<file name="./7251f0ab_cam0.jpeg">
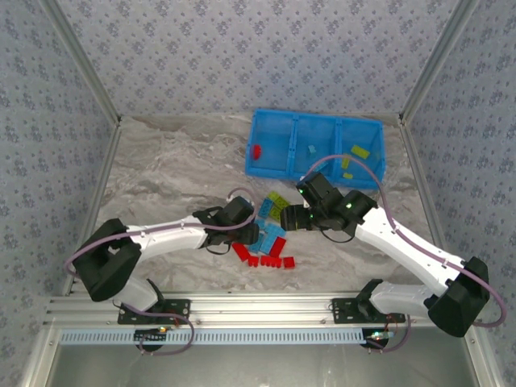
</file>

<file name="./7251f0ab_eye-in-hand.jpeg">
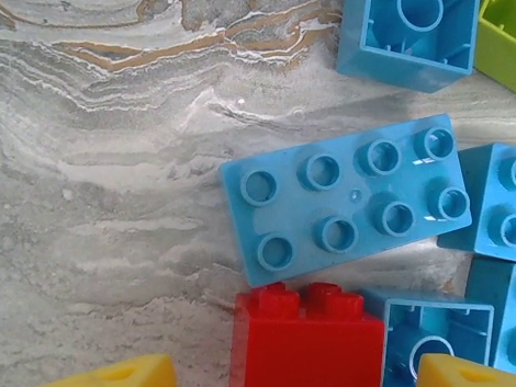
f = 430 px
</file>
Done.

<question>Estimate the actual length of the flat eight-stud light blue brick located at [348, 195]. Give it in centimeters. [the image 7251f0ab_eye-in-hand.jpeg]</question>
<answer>6.3</answer>
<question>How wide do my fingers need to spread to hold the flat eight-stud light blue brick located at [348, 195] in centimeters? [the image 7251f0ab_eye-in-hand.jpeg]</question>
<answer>3.2</answer>
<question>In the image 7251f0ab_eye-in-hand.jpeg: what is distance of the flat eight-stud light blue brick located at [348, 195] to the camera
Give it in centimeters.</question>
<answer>11.0</answer>
